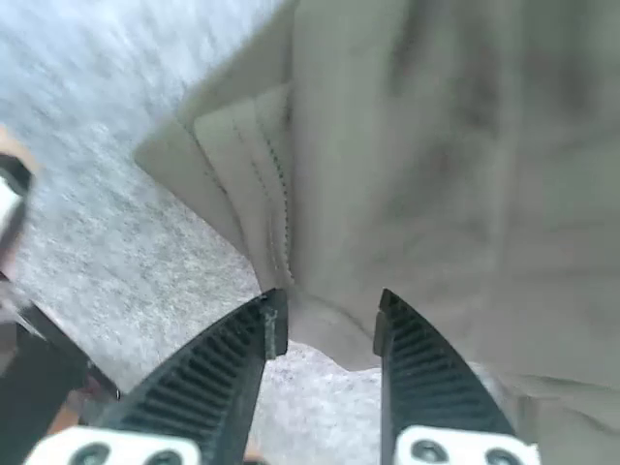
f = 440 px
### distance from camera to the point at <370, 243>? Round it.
6 in

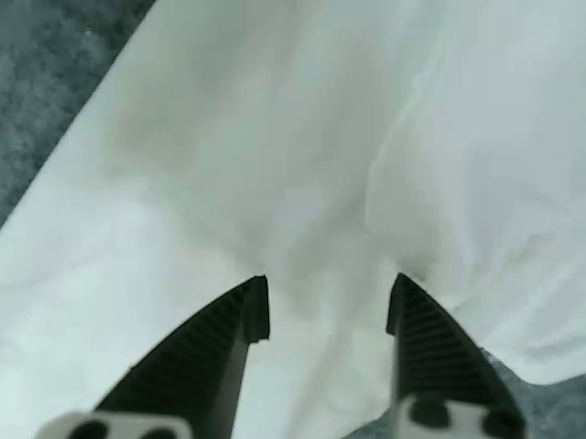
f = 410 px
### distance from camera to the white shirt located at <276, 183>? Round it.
5 in

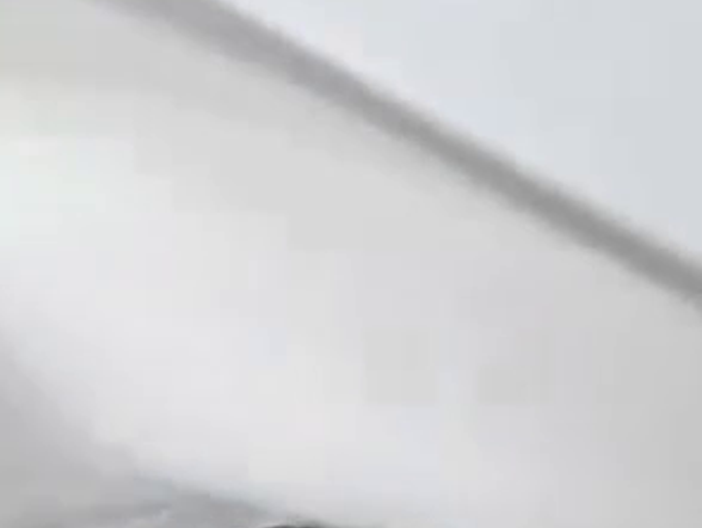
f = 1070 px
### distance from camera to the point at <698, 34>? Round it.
4 in

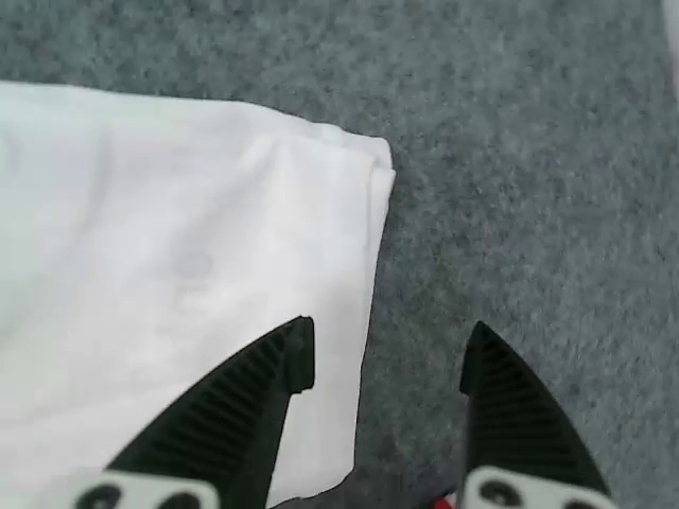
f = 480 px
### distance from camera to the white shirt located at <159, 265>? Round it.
7 in

